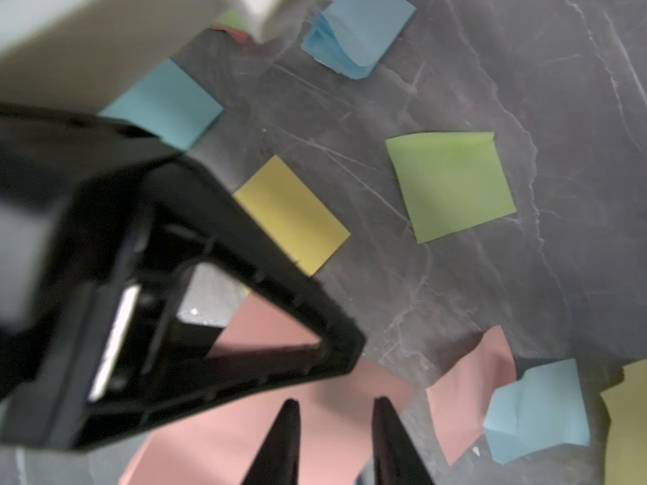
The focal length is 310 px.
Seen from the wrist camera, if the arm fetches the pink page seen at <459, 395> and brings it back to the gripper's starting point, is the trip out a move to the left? No
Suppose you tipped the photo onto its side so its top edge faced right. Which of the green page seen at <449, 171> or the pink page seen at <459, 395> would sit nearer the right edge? The green page
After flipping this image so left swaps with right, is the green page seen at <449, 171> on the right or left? Left
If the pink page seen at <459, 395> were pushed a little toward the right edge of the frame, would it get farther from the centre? Yes
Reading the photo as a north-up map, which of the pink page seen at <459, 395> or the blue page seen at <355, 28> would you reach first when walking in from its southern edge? The pink page
